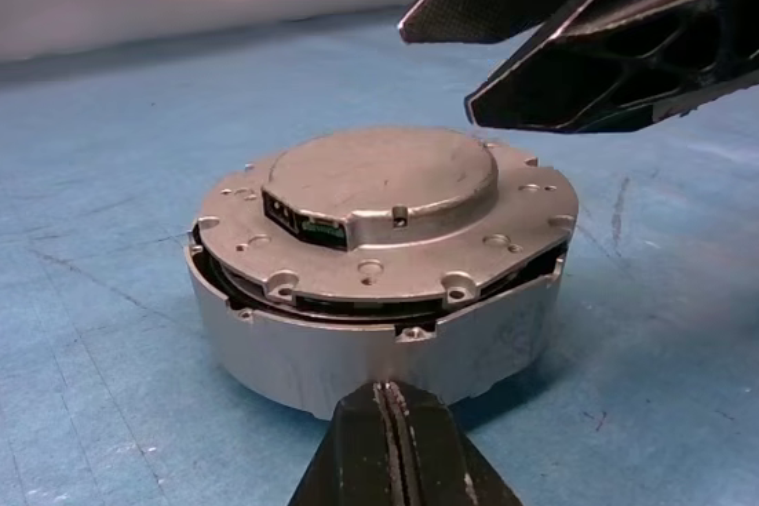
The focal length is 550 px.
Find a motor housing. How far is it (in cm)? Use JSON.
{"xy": [306, 372], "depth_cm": 10.8}
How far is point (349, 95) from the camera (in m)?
0.370
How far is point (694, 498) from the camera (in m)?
0.111
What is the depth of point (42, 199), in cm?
25.0
